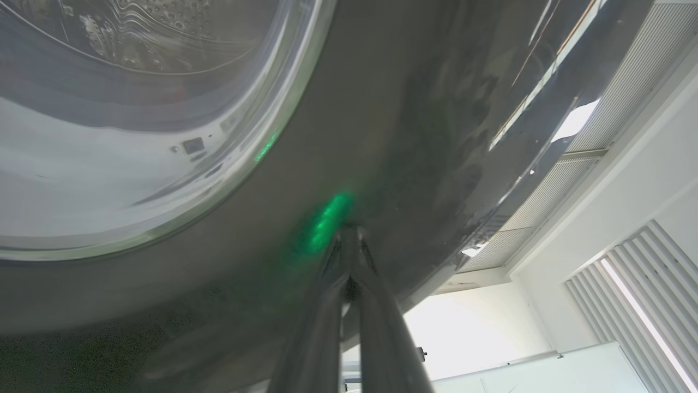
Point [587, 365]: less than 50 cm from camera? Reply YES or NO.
NO
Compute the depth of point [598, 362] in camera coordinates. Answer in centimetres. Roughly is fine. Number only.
118
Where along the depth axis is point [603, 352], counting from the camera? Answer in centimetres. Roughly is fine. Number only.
120
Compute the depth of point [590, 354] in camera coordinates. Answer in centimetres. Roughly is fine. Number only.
120
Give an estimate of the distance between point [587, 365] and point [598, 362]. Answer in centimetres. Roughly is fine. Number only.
6
